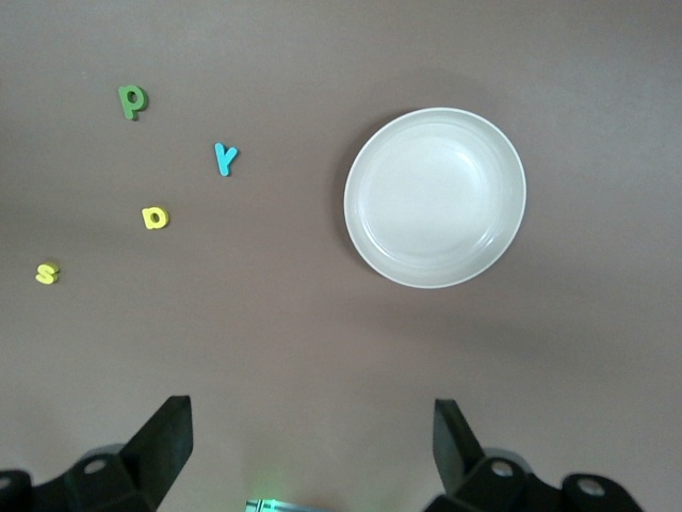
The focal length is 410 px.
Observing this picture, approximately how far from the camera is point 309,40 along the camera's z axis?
416 millimetres

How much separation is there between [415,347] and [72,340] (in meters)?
0.44

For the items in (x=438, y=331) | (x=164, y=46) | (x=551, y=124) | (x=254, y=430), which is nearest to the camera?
(x=164, y=46)

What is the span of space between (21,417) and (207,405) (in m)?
0.26

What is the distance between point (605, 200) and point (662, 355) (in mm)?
237

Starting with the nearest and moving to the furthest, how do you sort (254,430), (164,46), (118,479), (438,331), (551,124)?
(118,479)
(164,46)
(551,124)
(438,331)
(254,430)

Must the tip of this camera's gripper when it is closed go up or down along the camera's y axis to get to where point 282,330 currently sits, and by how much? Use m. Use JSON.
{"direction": "down", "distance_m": 0.032}

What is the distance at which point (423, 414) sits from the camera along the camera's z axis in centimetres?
56.3

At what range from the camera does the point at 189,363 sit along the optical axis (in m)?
0.54

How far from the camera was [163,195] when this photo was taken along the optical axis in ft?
1.53

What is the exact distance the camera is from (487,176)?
45.4cm

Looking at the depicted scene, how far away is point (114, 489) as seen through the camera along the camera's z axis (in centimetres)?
9.8

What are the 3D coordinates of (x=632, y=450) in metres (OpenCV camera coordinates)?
(0.414, 0.276, 0.585)

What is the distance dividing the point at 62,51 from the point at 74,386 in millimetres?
411

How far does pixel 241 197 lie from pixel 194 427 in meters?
0.33

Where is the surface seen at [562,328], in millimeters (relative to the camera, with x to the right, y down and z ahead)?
(279, 90, 523)

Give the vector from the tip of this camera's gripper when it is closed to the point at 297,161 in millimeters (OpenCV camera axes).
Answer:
(-40, -166, 292)

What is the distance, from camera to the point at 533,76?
42.9 cm

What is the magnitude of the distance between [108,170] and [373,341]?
371mm

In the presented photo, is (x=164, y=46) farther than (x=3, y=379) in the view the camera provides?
No

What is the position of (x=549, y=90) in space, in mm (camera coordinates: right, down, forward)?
(218, -178, 433)

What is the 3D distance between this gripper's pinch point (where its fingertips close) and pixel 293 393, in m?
0.41

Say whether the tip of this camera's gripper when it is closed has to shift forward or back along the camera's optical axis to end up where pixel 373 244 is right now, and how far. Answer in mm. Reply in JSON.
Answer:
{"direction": "forward", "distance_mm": 312}

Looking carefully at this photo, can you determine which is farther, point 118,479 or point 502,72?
point 502,72

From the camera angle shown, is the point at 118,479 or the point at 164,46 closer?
the point at 118,479

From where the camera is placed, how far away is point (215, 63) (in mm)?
423

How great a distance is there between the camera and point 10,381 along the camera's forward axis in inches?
21.37
